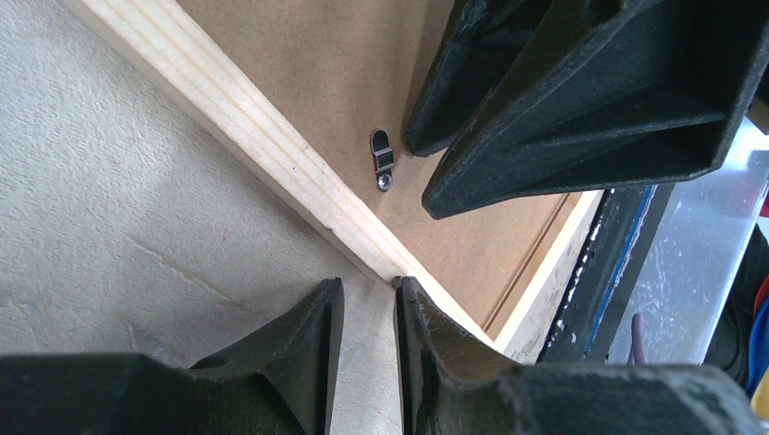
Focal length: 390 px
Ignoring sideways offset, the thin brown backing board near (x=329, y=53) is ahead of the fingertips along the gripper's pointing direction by 0.039 m.
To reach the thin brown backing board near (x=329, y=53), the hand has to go left.
